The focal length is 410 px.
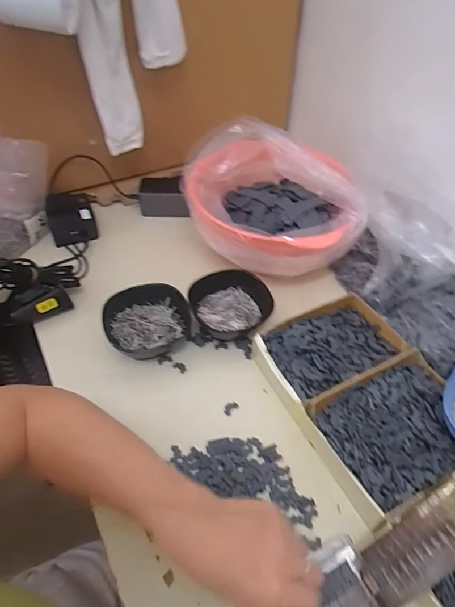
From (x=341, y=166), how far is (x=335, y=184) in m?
0.088

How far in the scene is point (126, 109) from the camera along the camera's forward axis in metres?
0.662

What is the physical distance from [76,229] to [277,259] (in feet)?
1.067

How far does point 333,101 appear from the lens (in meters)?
0.624

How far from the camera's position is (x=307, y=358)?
509 millimetres

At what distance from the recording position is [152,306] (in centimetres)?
56.1

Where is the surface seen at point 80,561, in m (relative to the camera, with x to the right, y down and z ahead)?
(-0.188, 0.331, 0.531)

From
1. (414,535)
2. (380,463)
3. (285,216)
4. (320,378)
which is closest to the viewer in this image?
(414,535)

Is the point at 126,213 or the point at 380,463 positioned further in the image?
the point at 126,213

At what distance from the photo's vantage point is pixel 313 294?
636 millimetres

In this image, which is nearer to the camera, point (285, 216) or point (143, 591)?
point (143, 591)

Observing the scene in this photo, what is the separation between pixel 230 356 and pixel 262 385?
0.058 meters

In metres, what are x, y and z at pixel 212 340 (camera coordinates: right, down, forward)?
(-0.020, 0.050, 0.555)

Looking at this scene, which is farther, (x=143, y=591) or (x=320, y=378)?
(x=320, y=378)

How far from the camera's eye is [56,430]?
13.88 inches

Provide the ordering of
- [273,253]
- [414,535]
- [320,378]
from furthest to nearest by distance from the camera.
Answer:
[273,253] > [320,378] > [414,535]

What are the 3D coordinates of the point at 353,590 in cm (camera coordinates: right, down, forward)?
(10.8, 24.6, 35.3)

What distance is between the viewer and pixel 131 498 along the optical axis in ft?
1.080

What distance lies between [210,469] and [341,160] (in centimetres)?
52.5

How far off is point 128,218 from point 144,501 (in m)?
0.515

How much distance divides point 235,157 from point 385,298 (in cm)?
31.6

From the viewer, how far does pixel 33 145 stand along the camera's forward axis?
1.949ft

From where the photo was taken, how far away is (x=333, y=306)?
55.1 cm
